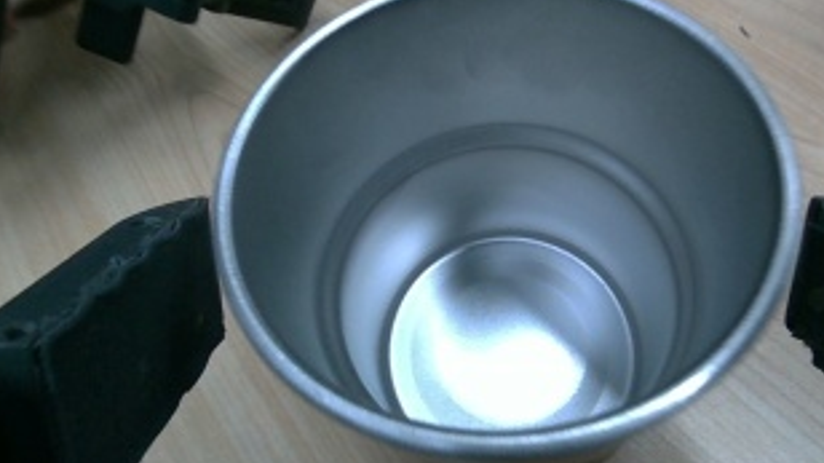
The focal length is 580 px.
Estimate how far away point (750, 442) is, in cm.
13.1
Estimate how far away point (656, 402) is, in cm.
6.2
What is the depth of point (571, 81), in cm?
11.2
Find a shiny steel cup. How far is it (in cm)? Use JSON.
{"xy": [504, 260], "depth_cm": 15.3}
